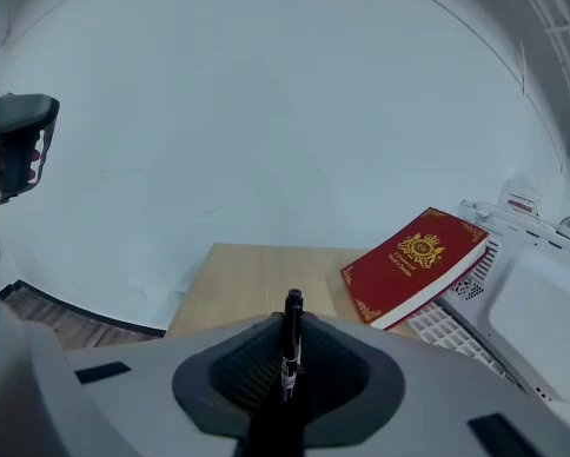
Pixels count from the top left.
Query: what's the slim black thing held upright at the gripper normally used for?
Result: It looks like a pen, which is normally used for writing or marking.
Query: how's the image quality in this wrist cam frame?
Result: The picture is rather soft, with a cool bluish cast and wide-angle distortion, but the main objects are still readable.
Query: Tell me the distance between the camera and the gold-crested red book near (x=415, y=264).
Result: 11.4 inches
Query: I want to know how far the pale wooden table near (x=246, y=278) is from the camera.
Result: 16.2 inches
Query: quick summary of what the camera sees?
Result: A gripper holds a slim black pen-like object in front of a pale wooden surface, with a red hardback book with gold decoration leaning on white plastic items at the right and a plain pale wall behind.
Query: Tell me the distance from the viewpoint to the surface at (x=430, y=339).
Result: 10.1 inches
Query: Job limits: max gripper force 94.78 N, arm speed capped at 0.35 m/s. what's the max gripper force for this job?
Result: The max gripper force is 94.78 N.
